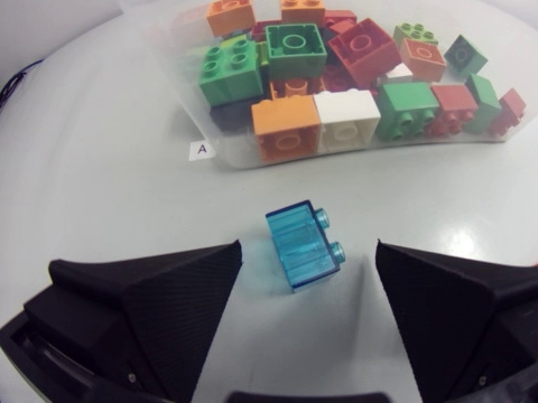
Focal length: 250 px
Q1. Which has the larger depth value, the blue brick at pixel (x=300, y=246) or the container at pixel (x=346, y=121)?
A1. container

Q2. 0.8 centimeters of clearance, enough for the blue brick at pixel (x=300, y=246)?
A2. no

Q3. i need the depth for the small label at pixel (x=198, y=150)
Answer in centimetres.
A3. 14.9

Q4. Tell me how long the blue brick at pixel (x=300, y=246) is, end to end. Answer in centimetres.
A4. 3.1

